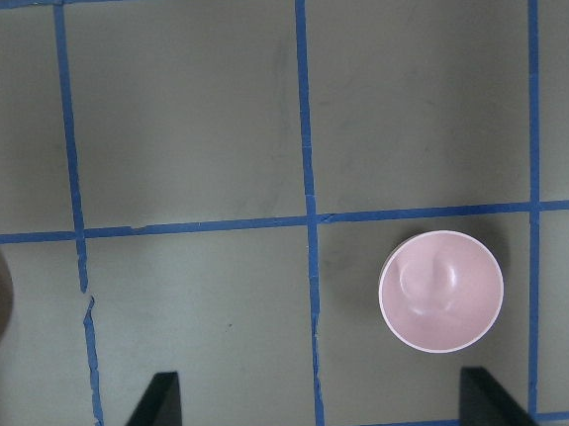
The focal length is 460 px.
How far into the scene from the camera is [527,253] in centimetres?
48.7

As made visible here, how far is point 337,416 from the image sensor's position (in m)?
0.502

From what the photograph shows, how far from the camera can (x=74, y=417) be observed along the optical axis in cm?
49.7

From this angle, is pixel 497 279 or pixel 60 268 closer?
pixel 497 279

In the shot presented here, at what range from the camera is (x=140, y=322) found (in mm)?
488

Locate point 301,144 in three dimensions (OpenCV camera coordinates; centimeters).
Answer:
(1.7, -7.0, 47.1)

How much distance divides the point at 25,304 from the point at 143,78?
0.883 ft

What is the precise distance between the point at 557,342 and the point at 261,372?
323mm

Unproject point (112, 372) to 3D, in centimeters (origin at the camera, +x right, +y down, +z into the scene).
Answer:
(-18.6, 17.2, 49.3)

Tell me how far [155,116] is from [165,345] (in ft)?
0.793

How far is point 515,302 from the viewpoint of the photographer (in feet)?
1.618

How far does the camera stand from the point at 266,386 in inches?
19.57

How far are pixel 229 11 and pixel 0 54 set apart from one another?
23.3 cm

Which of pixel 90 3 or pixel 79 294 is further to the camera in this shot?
pixel 79 294

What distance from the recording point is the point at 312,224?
1.575ft

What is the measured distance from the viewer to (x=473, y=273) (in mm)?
463

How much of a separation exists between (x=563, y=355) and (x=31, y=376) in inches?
22.74

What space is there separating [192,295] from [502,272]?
1.083 ft

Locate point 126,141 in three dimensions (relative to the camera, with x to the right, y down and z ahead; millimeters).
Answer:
(-161, -73, 468)

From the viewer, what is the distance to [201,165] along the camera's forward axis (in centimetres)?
47.2
